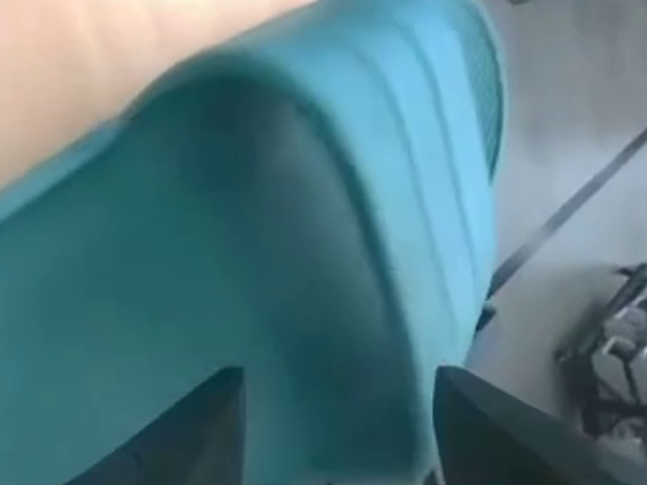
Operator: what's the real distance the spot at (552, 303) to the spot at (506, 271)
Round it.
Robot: roughly 39 cm
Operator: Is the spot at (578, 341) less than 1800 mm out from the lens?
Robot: No
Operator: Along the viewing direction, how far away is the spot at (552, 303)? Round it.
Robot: Approximately 249 cm.
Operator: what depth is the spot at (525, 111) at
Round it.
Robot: Its depth is about 234 cm.
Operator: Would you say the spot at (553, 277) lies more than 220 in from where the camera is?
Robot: No
